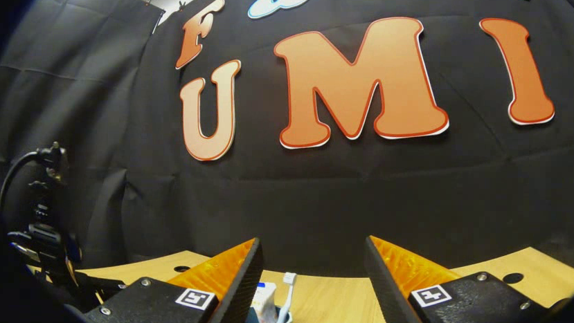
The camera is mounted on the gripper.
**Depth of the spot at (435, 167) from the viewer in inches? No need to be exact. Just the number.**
14

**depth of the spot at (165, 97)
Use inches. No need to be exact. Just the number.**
29

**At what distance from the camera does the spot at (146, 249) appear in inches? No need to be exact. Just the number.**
29

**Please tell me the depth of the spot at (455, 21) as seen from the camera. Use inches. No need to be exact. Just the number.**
11

